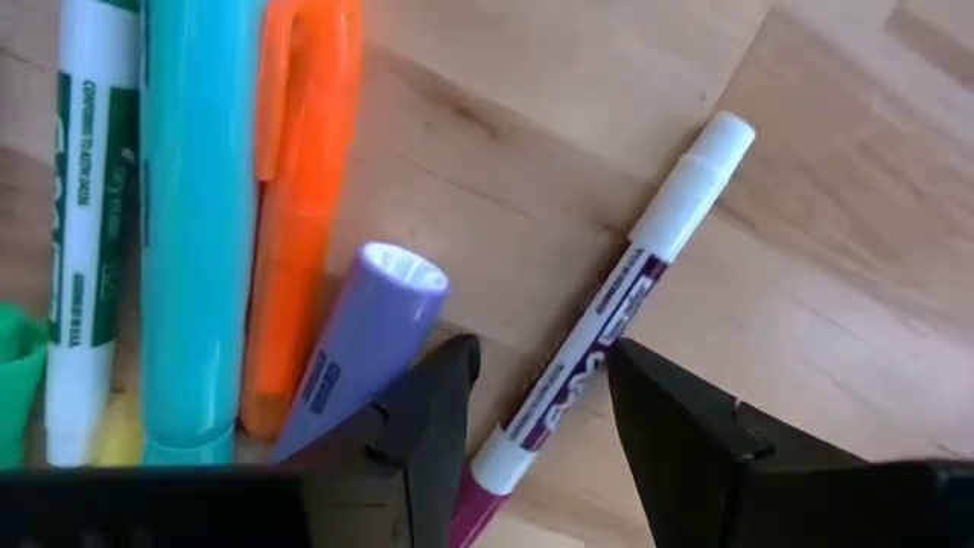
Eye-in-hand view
What offset, measured in the gripper's frame, separates the fingertips from the white-and-purple marker at x=591, y=334 (meters)?
=> Right by 0.008 m / up by 0.013 m / back by 0.013 m
